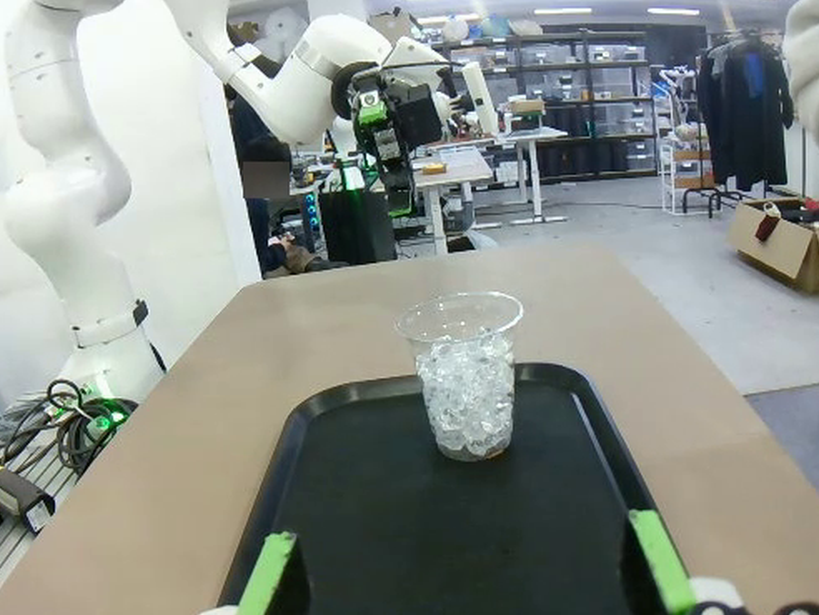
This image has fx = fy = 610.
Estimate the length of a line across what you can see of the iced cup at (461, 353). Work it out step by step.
Real span ≈ 11.9 cm
Endpoints: (461, 292), (461, 460)
Span in the image = 460 − 292 = 168 px
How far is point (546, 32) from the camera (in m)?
5.22
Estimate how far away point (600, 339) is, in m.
0.57
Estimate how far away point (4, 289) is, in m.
2.01
